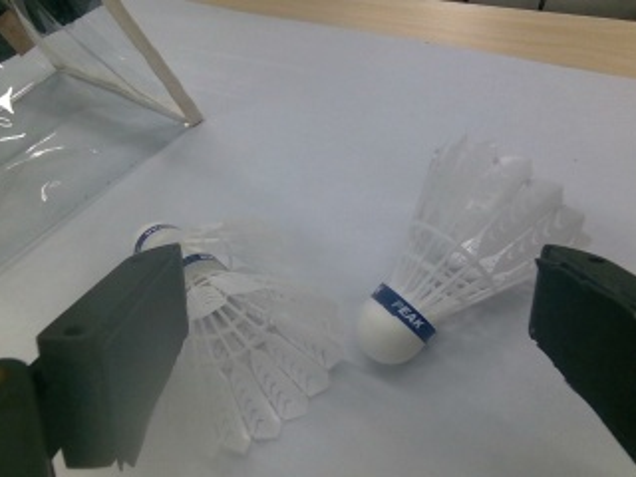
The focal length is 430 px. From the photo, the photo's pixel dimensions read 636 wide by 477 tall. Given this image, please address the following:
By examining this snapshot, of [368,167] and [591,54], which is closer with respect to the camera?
[368,167]

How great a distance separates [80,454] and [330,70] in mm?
278

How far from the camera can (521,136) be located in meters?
0.222

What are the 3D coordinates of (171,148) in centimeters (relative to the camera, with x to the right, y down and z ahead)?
(-9.4, -5.8, 27.7)

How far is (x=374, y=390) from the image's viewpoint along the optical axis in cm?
15.5

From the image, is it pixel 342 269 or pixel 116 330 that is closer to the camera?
pixel 116 330

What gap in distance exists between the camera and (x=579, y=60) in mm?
283

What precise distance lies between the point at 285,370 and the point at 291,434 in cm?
2.4

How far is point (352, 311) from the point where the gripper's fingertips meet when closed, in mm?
68

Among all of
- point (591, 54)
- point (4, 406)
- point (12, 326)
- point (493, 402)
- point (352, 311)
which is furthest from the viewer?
point (591, 54)

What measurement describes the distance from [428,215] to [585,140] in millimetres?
117

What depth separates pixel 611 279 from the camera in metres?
0.081

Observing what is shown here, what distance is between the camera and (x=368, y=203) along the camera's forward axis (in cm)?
21.2

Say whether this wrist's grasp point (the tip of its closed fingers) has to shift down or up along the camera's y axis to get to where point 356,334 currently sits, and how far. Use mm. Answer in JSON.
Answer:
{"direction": "down", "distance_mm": 30}

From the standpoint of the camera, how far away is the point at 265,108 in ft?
0.934

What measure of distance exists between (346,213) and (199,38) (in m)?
0.256

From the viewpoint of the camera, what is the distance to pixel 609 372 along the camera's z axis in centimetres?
7.7

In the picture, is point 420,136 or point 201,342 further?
point 420,136

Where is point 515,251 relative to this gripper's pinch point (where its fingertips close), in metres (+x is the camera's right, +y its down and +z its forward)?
(0.054, -0.004, 0.025)

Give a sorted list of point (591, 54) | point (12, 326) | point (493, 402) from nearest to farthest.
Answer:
point (493, 402) < point (12, 326) < point (591, 54)

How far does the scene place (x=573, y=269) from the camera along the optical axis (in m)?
0.085

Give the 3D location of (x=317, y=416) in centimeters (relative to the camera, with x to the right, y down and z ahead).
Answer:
(0.0, 6.3, 15.3)

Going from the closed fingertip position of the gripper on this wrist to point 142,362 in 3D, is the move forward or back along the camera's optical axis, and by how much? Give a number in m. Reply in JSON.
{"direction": "back", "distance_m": 0.034}

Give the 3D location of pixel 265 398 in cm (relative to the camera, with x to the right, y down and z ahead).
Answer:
(-2.0, 6.0, 16.1)

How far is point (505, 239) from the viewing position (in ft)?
0.449

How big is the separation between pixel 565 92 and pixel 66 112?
34.9 centimetres

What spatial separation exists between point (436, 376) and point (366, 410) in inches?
1.08
